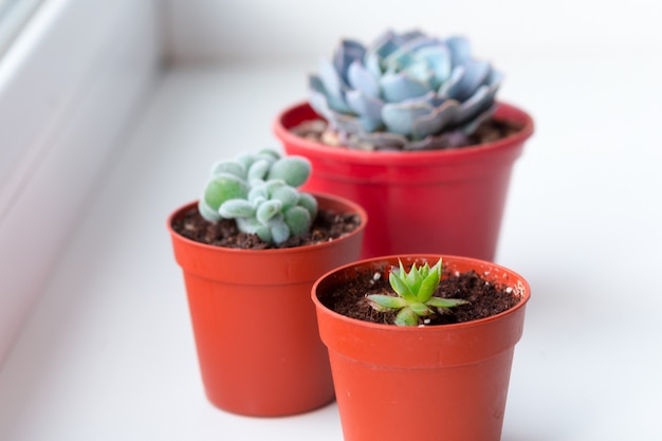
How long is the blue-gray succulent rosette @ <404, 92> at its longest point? 0.067m.
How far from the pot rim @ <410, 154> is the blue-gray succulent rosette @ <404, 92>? 0.024m.
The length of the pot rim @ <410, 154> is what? 0.088m.
